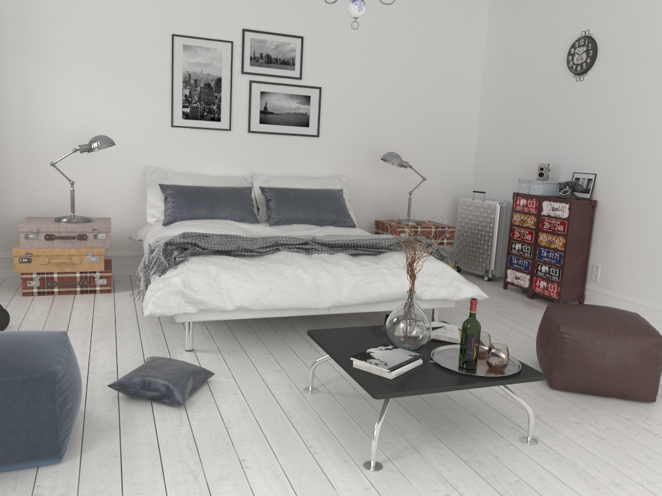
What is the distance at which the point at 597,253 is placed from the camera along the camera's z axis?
484 centimetres

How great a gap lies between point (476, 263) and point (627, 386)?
3.04m

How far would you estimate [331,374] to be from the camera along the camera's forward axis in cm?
316

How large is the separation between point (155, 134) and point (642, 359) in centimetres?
422

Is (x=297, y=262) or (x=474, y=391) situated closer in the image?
(x=474, y=391)

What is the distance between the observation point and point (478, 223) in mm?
5916

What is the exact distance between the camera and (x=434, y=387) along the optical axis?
7.38 feet

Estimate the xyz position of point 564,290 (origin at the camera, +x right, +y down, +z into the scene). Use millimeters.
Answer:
(1975, 364, 4859)

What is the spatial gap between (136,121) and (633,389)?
436 cm

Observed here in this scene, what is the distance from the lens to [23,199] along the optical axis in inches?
193

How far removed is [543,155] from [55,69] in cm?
442

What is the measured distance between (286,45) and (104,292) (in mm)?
2823

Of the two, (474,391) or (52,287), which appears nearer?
(474,391)

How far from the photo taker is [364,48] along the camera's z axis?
5761 millimetres

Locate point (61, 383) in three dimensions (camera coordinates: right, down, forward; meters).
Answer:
(-1.00, 0.50, 2.12)

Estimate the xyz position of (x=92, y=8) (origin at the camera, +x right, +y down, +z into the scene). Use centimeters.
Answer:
(-202, -203, 484)

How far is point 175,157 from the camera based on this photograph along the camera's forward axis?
529 centimetres

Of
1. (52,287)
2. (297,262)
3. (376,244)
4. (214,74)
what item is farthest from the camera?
(214,74)

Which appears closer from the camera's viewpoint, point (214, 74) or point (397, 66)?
point (214, 74)

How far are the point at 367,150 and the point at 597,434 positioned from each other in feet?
12.9

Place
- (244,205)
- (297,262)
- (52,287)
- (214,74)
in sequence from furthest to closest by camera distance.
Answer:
(214,74) → (244,205) → (52,287) → (297,262)

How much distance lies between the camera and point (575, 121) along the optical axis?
506 centimetres

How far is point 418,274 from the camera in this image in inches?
149
